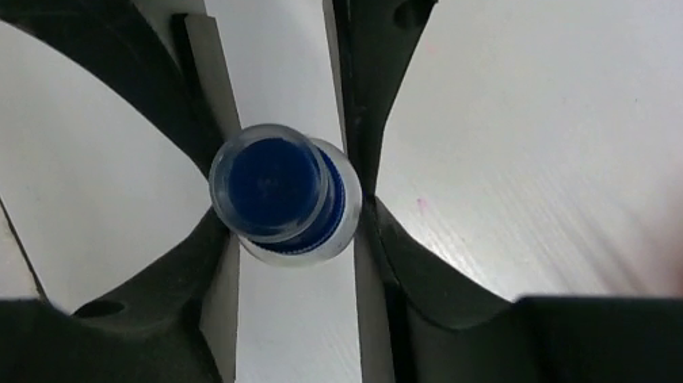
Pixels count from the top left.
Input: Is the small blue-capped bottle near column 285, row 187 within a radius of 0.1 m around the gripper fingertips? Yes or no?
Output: yes
